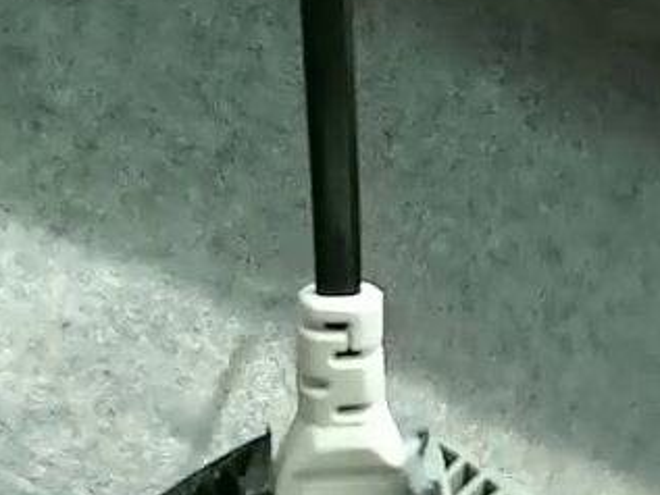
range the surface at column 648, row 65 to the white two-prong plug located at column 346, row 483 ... 29.0 centimetres
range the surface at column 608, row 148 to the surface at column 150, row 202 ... 17.0 centimetres
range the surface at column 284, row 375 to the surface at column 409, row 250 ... 6.2 centimetres
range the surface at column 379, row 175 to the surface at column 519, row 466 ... 11.1 centimetres
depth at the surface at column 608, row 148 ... 35.3 centimetres
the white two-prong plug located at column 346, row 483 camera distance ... 11.9 centimetres
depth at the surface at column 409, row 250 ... 32.3 centimetres
